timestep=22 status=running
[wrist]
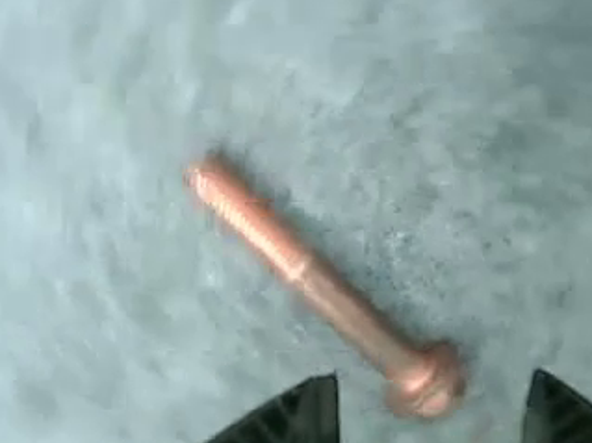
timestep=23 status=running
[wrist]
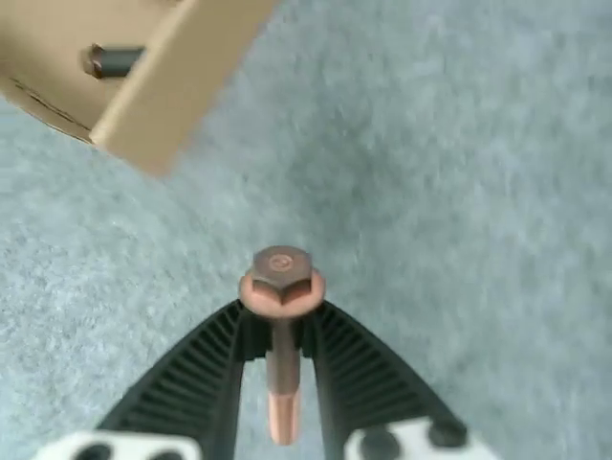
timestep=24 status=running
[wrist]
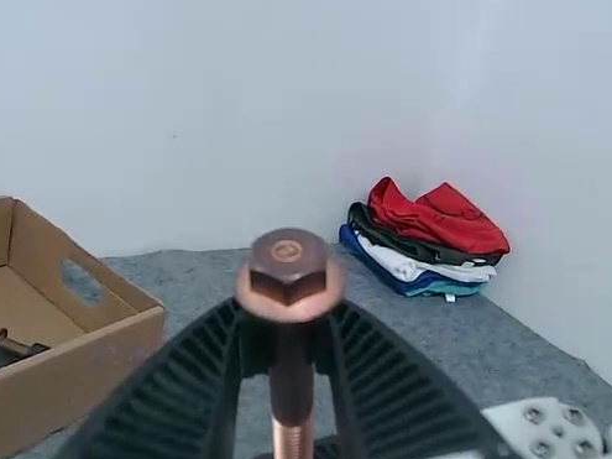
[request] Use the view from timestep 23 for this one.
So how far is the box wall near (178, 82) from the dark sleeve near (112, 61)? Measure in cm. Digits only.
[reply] 6.6
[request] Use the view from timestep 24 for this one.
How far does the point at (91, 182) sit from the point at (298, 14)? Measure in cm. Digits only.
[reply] 27.1
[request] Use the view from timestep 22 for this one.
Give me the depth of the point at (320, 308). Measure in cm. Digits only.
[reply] 18.6
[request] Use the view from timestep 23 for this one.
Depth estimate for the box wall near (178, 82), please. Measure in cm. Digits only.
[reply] 23.0
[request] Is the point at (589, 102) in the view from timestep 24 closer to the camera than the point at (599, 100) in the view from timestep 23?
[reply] No.
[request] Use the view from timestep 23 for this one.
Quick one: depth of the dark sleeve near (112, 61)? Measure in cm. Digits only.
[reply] 26.5
